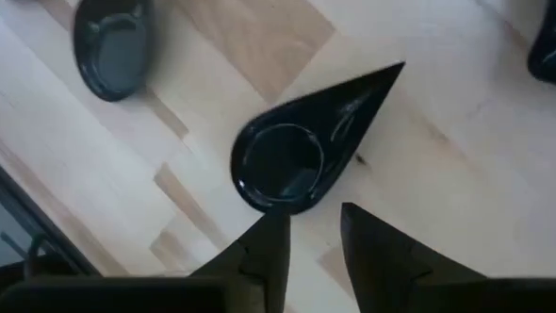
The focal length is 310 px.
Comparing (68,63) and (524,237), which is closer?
(524,237)

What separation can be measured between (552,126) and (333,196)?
9.2cm

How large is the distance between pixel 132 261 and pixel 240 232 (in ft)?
0.32

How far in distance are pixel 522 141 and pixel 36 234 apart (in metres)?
0.31

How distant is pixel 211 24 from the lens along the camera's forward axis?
156 millimetres

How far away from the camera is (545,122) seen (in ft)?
0.37

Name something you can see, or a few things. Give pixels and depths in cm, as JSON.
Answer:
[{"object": "teardrop plate", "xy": [301, 146], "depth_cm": 13.9}]

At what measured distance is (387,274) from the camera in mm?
68

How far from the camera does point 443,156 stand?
0.426 feet

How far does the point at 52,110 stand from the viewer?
0.22m

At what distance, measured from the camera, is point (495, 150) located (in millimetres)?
122

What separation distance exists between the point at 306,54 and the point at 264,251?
10.1 cm

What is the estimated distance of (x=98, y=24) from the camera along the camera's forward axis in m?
0.16

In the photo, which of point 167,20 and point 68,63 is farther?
point 68,63

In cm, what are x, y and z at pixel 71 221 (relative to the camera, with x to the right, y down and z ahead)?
(-15.6, 4.9, 23.3)

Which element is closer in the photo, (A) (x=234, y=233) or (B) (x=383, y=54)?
(B) (x=383, y=54)

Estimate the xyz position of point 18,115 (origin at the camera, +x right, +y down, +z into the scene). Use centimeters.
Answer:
(-19.0, -3.0, 23.0)

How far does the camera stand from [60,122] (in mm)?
217
